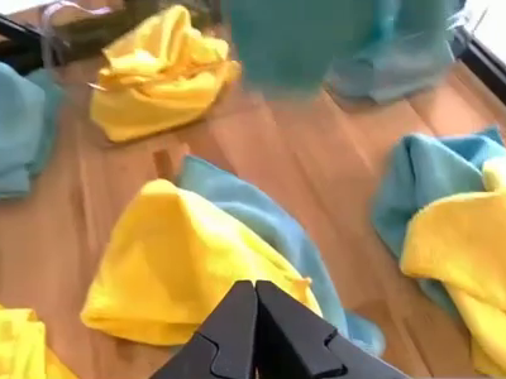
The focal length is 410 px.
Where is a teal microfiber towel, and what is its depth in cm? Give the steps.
Pixel: (204, 178)
Opposite edges: (186, 157), (383, 335)
Span in pixels = sqrt((383 - 186)^2 + (335 - 157)^2) = 266 px
Real span ≈ 25.3 cm
Distance from the camera = focal length * real span / span in pixels = 410 * 25.3 / 266 = 39.0 cm
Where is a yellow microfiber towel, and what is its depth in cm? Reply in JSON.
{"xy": [181, 252], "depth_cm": 35.3}
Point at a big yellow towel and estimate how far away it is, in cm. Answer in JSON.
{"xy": [502, 241], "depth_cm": 31.7}
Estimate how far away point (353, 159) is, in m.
0.455
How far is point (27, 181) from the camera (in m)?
0.467
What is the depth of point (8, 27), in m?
0.544
